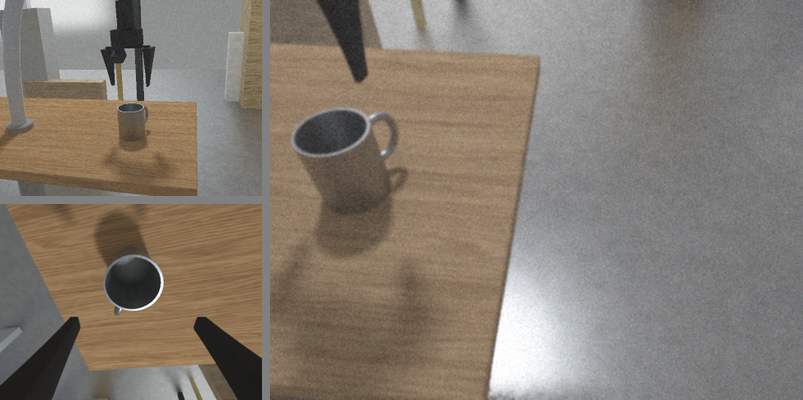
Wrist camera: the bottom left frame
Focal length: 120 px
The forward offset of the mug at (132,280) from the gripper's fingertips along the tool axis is 0.15 meters.
